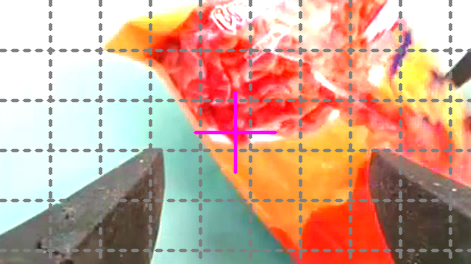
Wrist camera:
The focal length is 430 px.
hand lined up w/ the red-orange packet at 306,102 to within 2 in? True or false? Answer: true
